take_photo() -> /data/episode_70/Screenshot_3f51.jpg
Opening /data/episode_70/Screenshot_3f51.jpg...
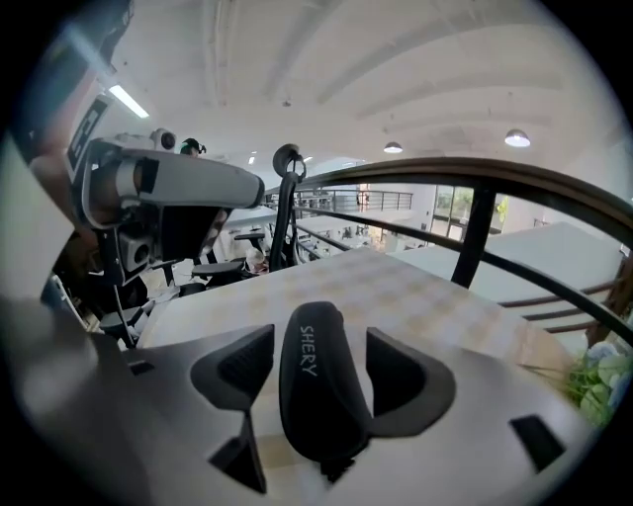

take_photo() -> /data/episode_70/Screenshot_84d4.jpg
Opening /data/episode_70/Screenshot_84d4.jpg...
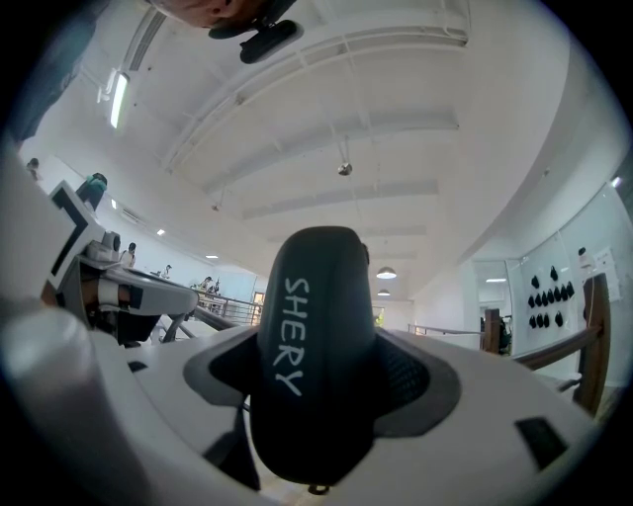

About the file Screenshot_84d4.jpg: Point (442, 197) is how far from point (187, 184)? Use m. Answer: 6.19 meters
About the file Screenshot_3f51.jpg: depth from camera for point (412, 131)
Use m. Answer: 3.92 meters
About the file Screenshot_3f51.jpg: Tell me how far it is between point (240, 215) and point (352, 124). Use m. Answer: 5.07 meters
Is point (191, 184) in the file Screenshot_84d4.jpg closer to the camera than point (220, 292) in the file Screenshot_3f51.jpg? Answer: no
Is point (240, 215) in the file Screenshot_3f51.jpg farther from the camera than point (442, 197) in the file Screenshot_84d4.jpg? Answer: no
